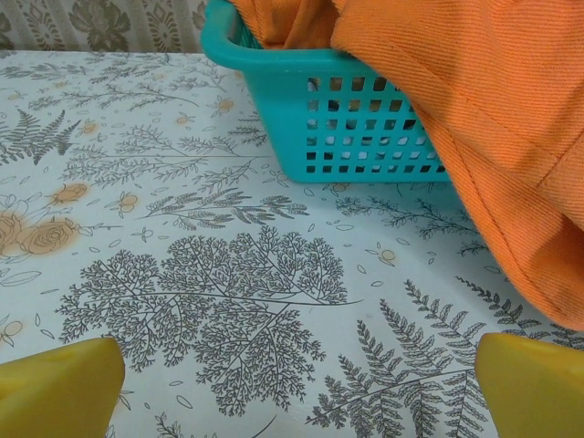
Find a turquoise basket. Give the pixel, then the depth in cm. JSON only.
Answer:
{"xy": [365, 128], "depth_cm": 19.6}

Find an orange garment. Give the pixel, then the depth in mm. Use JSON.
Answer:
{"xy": [474, 100], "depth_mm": 132}

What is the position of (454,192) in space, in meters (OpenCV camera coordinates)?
(0.110, -0.018, 0.244)

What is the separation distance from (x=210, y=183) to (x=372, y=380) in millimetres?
165

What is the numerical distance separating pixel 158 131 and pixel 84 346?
24.5cm

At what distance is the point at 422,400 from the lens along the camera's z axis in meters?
0.157

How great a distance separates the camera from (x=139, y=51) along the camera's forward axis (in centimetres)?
42.4

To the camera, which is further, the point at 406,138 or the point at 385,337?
the point at 406,138

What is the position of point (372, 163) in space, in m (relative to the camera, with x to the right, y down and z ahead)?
(0.049, -0.034, 0.223)

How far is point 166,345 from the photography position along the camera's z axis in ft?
0.576

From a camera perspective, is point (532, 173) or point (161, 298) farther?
point (161, 298)

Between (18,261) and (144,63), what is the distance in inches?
10.19

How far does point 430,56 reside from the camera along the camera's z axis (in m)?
0.130

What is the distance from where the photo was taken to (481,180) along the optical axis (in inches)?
5.85

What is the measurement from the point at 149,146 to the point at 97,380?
0.765 feet

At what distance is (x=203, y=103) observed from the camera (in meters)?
0.325

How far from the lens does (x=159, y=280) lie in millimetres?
201

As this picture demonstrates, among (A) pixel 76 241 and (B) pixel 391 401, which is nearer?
(B) pixel 391 401

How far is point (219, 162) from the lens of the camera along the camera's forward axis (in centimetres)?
26.9
